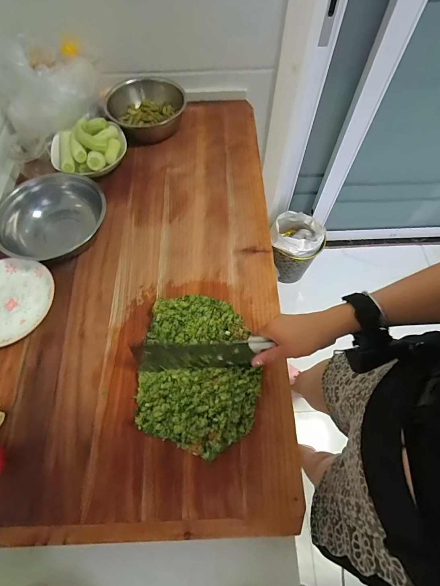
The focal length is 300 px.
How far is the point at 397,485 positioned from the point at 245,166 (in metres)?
0.685

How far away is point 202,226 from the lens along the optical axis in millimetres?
668

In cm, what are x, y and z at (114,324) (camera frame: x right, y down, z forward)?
(-19.9, 5.9, 56.8)

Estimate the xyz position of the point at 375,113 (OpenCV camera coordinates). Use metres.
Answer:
(0.559, -0.643, 1.084)

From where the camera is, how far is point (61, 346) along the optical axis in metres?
0.547

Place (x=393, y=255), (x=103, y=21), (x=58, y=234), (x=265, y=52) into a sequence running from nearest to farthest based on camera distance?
(x=58, y=234) → (x=265, y=52) → (x=103, y=21) → (x=393, y=255)

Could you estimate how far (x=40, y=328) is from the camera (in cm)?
55.5

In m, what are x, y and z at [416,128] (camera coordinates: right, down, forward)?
(0.732, -0.611, 1.123)

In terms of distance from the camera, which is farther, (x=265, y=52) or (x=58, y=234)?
(x=265, y=52)

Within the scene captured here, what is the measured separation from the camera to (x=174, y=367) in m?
0.509

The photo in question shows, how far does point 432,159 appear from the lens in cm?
121.3

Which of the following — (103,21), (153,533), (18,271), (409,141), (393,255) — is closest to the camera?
(153,533)

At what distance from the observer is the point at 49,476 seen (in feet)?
1.494

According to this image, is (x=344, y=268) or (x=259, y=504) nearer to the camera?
(x=259, y=504)

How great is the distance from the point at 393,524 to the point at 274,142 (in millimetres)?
1227

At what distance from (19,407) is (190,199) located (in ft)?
1.734

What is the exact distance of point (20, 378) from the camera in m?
0.521

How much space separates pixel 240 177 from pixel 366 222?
1056mm

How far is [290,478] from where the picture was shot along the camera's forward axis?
463mm

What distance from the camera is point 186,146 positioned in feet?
2.561

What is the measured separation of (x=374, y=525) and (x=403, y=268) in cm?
150.9

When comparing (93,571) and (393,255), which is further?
(393,255)

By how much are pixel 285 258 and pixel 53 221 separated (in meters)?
0.912
